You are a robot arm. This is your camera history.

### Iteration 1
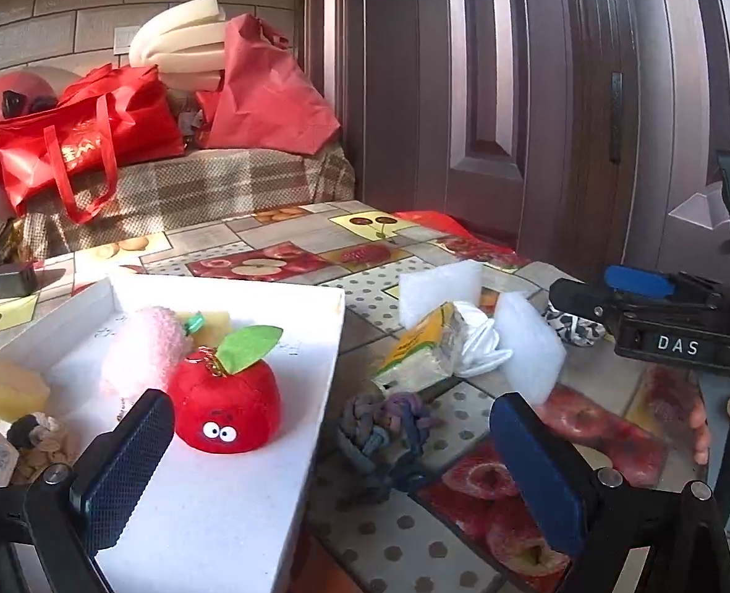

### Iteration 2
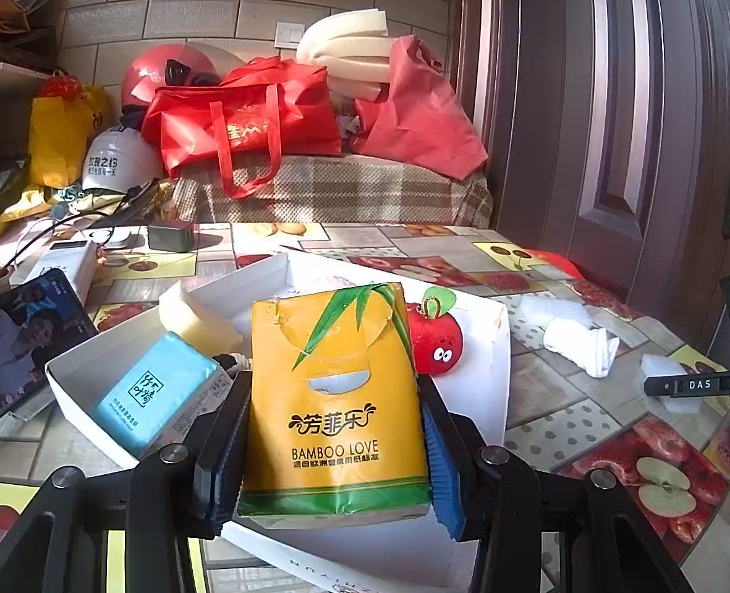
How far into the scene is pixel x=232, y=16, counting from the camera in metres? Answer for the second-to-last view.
0.778

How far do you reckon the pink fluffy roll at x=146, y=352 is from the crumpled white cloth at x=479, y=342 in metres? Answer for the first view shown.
0.229

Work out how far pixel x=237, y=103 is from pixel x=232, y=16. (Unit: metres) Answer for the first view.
0.380

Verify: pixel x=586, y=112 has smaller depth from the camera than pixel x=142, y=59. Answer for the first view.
Yes.

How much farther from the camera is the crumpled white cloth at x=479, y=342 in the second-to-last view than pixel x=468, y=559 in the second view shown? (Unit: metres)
0.122

